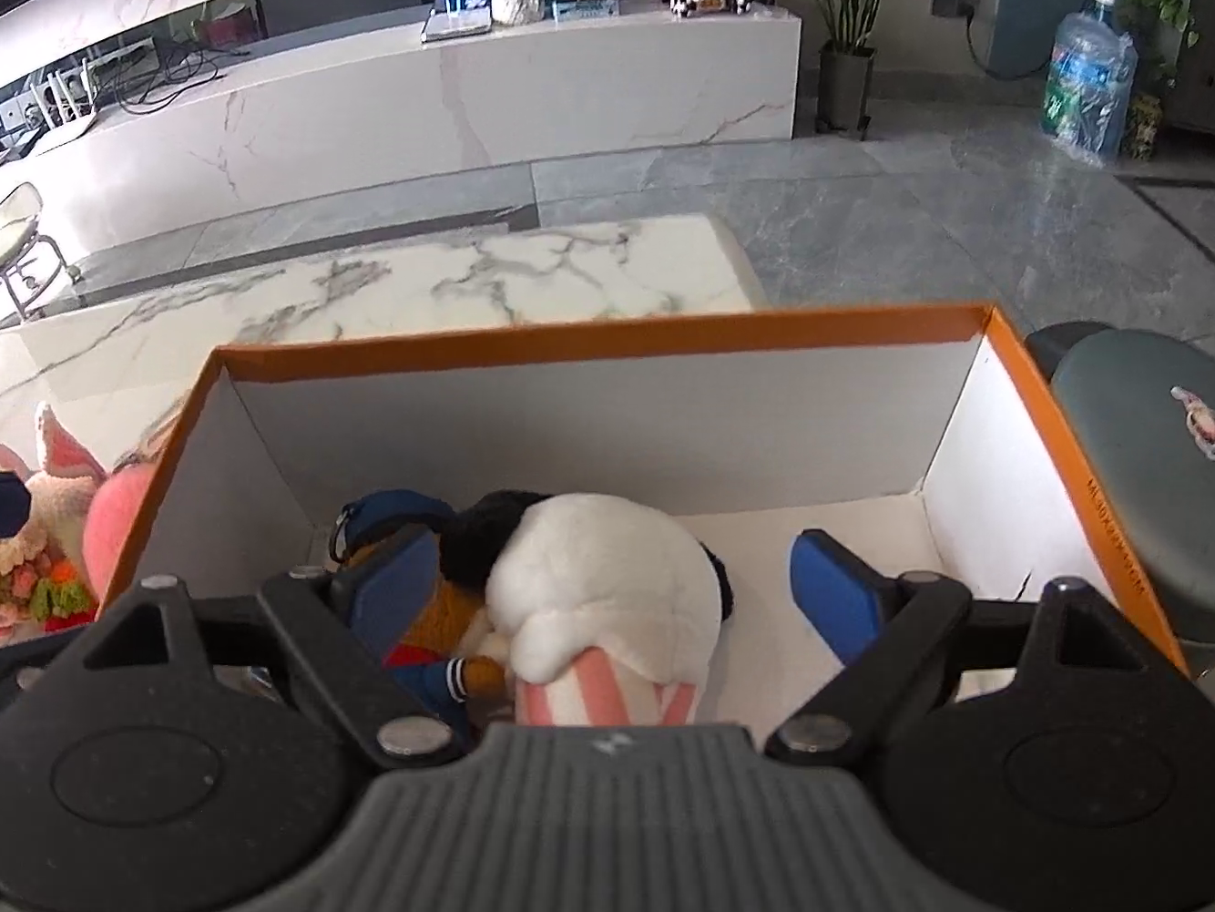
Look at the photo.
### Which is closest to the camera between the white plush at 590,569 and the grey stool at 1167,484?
The nearer one is the white plush.

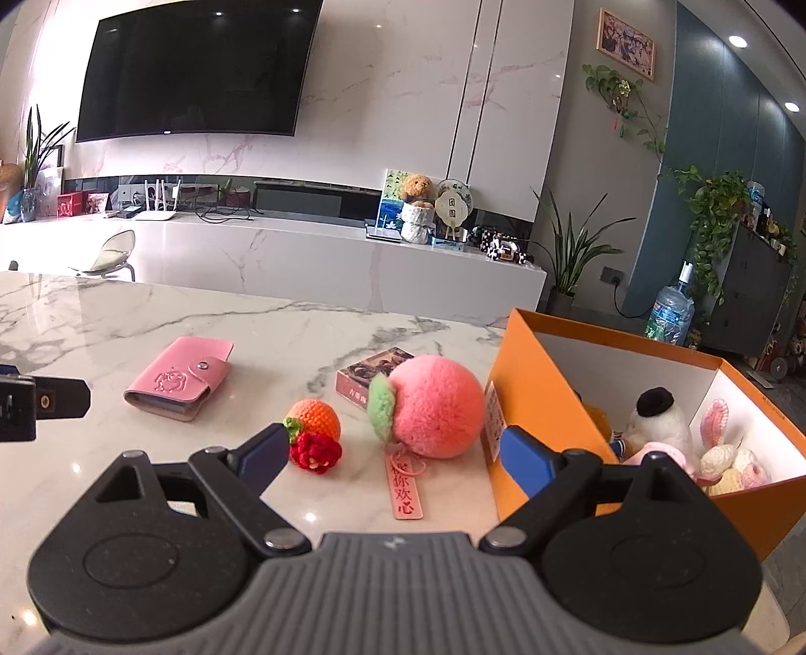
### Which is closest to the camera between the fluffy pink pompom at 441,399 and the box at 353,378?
The nearer one is the fluffy pink pompom.

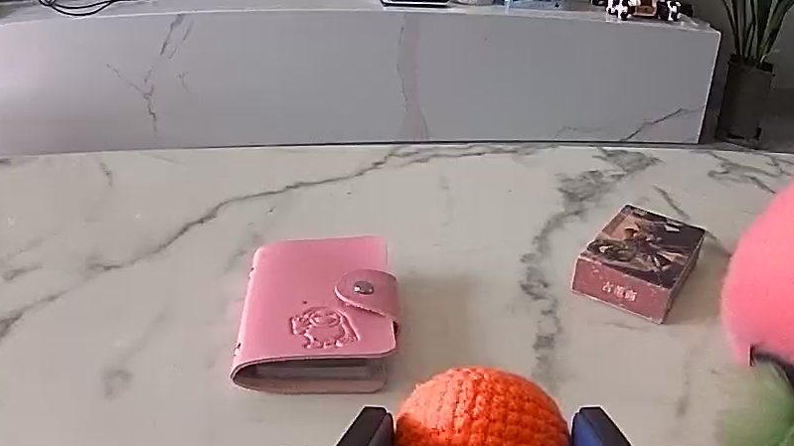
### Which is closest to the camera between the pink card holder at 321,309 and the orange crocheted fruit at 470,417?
The nearer one is the orange crocheted fruit.

